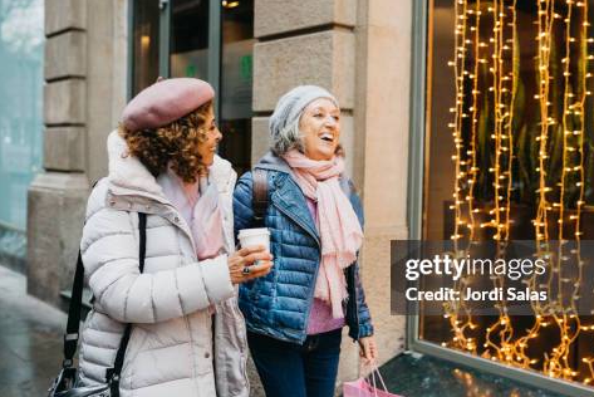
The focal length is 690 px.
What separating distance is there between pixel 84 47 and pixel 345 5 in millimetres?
3976

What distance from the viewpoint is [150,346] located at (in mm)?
2291

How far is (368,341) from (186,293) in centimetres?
115

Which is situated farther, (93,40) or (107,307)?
(93,40)

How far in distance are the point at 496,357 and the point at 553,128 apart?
5.14 ft

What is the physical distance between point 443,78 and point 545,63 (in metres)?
0.68

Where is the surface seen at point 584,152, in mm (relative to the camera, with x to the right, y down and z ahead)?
(1864, -297, 4410)

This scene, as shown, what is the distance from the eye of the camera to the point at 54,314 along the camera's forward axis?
7285mm

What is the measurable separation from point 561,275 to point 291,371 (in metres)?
2.31

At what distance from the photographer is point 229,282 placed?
7.26 feet

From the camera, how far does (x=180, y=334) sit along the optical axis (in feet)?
7.64

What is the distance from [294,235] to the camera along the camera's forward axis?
2.88 meters

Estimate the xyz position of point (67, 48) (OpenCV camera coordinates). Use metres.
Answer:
(-2.46, -1.61, 7.46)

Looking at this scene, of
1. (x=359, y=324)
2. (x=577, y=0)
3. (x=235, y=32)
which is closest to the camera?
(x=359, y=324)

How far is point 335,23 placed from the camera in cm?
441

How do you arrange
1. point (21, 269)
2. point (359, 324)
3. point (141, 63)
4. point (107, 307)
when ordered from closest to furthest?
point (107, 307) < point (359, 324) < point (141, 63) < point (21, 269)

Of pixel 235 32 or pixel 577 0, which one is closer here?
pixel 577 0

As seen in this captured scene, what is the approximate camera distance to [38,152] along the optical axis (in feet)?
32.3

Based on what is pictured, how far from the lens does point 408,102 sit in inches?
187

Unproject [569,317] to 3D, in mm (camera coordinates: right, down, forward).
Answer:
(1740, 758, 4358)

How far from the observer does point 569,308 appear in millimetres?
4361

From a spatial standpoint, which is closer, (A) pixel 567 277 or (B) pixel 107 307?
(B) pixel 107 307

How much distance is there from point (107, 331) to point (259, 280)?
0.75m
